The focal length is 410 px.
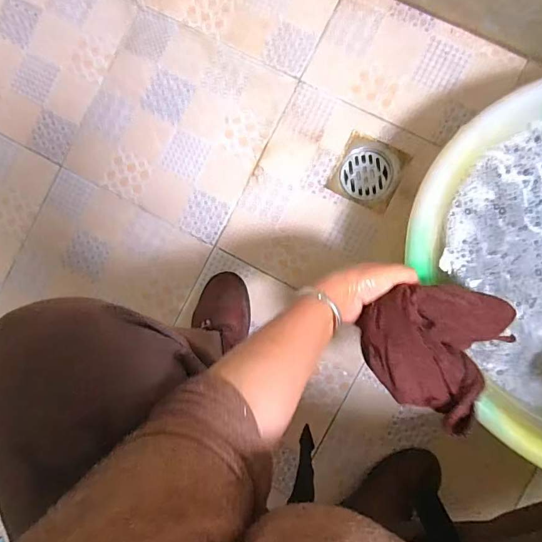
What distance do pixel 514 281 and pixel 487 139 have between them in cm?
18.3

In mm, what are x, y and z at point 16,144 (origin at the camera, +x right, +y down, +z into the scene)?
(-442, -220, 703)

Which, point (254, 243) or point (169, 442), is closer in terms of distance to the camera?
point (169, 442)

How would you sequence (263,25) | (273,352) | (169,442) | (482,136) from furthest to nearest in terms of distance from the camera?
(263,25)
(482,136)
(273,352)
(169,442)

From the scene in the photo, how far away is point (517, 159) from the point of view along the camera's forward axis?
53.0 centimetres

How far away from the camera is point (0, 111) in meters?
0.705

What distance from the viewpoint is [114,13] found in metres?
0.682

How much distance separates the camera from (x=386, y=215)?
2.125 ft

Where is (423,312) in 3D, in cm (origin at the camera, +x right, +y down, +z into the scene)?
(16.0, 4.3, 44.1)

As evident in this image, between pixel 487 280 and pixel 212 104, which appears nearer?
pixel 487 280

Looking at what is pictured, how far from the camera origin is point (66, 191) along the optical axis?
0.697m

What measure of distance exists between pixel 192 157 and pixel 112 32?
25.8 centimetres

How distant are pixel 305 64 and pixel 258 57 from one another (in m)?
0.078

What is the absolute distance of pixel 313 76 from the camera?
2.127 feet

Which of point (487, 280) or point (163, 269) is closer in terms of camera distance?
point (487, 280)

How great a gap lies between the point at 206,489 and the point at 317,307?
7.84 inches

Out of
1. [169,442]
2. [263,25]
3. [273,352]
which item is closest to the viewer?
[169,442]

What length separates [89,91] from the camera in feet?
2.256

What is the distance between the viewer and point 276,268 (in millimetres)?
670

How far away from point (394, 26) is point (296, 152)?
0.244m

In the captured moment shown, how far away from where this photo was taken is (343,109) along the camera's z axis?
647 millimetres

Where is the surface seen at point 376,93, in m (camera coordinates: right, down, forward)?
(0.165, -0.279, 0.640)

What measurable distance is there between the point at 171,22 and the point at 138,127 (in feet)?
0.603
